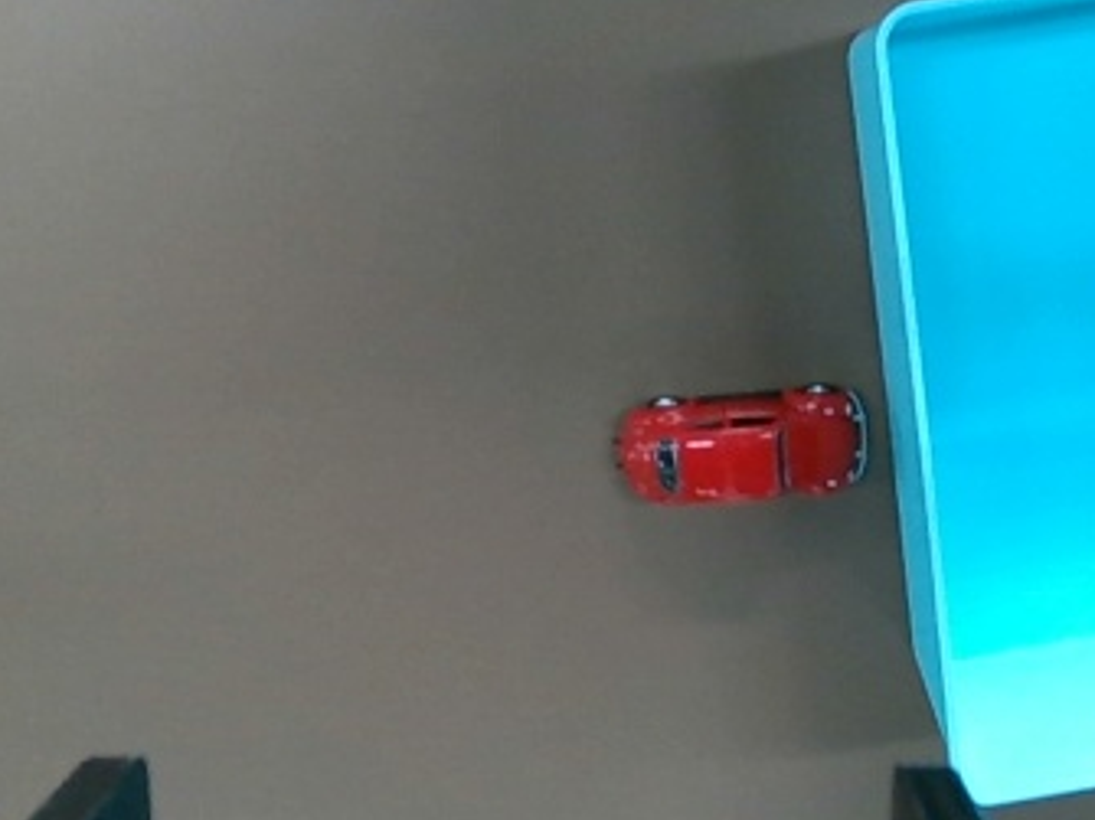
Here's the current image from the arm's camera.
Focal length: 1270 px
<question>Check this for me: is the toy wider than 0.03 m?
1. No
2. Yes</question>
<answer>2</answer>
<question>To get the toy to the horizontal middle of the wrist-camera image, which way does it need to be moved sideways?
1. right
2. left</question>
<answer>2</answer>
